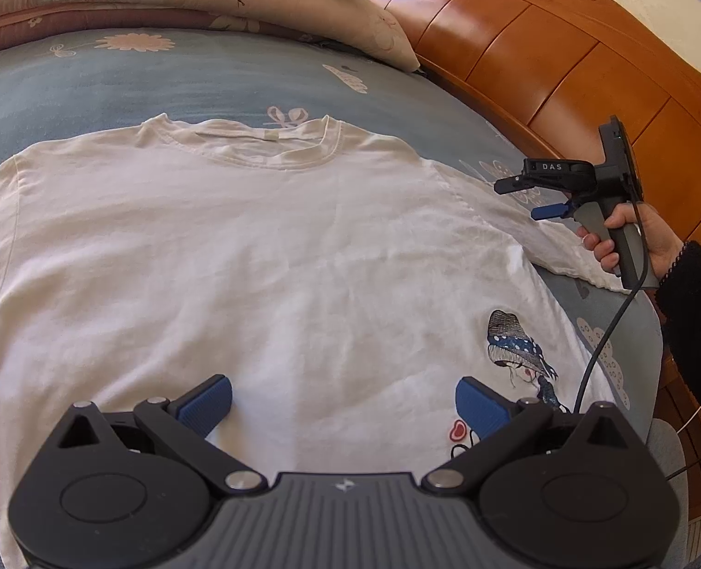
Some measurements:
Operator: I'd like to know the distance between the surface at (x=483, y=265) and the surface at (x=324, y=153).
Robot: 7.2 in
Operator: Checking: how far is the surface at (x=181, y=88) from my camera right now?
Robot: 12.2 in
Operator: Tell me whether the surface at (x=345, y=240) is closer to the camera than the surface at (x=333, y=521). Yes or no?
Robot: no
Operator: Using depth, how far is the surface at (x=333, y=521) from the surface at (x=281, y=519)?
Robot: 0.4 in
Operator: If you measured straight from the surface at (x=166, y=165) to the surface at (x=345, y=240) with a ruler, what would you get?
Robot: 5.8 in
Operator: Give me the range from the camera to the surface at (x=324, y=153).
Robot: 12.4 in
